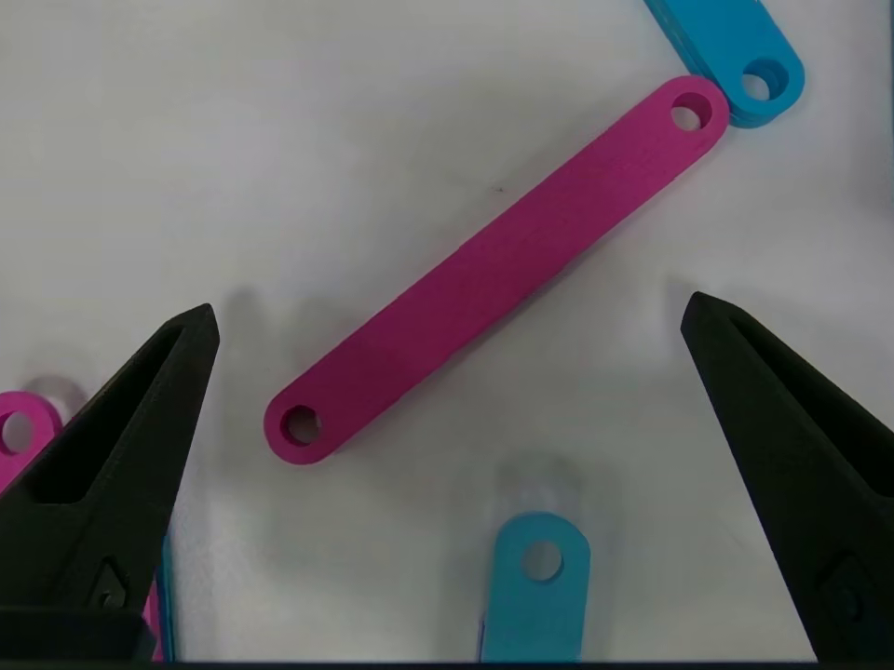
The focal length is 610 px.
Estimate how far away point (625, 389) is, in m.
0.139
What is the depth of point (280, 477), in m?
0.141
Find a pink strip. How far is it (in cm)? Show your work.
Location: (521, 249)
Opposite edges: (272, 449), (719, 91)
Apparent span = √((719 - 272)² + (449 - 91)²) = 573 px
Physical span ≈ 12.8 cm
Depth = focal length × physical span / apparent span = 610 × 12.8 / 573 = 13.6 cm
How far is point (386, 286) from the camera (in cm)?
14.3
